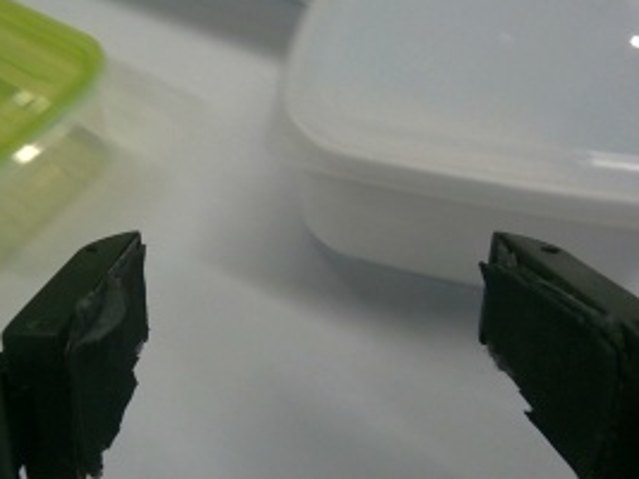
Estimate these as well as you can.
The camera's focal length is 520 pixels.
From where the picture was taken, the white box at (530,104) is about 14.4cm away.
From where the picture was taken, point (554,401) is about 7.9cm away.
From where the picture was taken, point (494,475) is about 15.5cm away.
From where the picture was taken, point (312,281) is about 19.0cm away.
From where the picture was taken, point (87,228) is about 20.4cm away.
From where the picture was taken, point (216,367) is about 17.3cm away.
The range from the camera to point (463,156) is 13.6cm.
